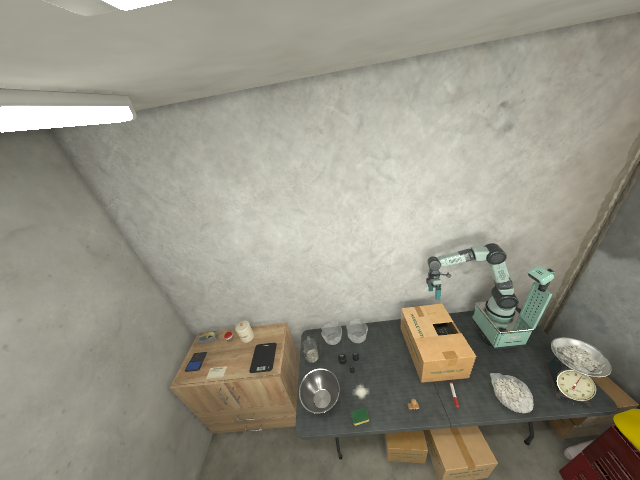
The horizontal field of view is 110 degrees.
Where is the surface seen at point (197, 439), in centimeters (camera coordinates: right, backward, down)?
(-100.8, -184.8, 164.1)

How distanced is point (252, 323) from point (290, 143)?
1484 millimetres

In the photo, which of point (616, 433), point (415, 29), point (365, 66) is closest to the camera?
point (415, 29)

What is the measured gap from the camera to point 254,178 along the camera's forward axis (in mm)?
1284

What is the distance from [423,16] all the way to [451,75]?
78.0 centimetres

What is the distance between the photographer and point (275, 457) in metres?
1.835

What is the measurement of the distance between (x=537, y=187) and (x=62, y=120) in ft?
6.725

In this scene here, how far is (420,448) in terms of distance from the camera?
5.096 ft

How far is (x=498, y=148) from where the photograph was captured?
1218mm

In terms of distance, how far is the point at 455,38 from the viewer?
769 millimetres

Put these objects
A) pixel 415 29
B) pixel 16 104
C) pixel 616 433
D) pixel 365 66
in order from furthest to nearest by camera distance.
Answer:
pixel 616 433
pixel 365 66
pixel 415 29
pixel 16 104

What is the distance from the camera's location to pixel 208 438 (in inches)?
77.93

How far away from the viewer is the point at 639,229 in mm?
1302

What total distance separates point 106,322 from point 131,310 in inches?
6.33

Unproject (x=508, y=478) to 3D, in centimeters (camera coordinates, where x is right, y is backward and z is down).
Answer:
(129.7, -154.5, 164.1)

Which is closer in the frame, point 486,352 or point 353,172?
point 353,172

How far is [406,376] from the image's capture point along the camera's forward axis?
4.965ft

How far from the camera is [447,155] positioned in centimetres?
123.3

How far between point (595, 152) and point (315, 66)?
62.88 inches

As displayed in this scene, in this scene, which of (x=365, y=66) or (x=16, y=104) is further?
(x=365, y=66)

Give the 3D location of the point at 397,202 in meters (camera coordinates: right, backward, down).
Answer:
(0.473, -1.370, -0.229)

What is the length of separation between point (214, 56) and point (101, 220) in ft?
4.625
